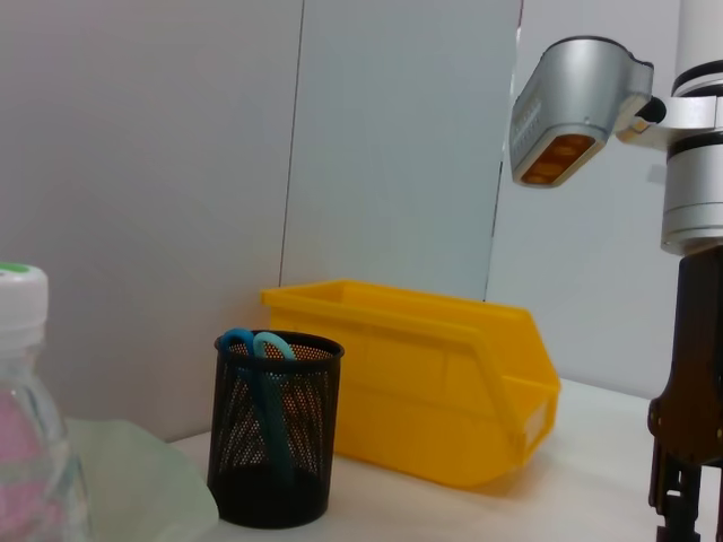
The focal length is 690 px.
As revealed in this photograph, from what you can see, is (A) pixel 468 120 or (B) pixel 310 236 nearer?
(B) pixel 310 236

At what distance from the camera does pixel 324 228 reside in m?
0.651

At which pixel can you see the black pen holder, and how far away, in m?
(278,446), 0.414 m

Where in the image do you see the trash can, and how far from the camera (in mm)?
(451, 384), 483 mm

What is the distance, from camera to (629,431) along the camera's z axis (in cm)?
68.0

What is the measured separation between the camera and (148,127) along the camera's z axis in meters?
0.481

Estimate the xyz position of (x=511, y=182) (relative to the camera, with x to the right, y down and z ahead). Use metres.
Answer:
(0.208, -0.121, 0.912)

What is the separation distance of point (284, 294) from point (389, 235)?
22.3 cm

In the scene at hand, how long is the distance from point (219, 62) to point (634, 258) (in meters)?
0.552

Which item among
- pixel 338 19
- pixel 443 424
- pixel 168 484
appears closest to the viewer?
pixel 168 484

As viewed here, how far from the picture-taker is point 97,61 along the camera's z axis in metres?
0.444

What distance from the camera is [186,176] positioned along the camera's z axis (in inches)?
20.22

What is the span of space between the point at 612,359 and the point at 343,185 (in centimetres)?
42.0

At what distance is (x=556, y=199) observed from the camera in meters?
0.879

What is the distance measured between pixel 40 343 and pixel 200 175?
1.209 feet

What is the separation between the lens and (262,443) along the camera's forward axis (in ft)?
1.356

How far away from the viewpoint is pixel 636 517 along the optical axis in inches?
18.98

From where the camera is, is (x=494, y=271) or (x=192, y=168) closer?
(x=192, y=168)

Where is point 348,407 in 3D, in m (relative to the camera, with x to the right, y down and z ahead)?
(-0.004, 0.102, 0.525)
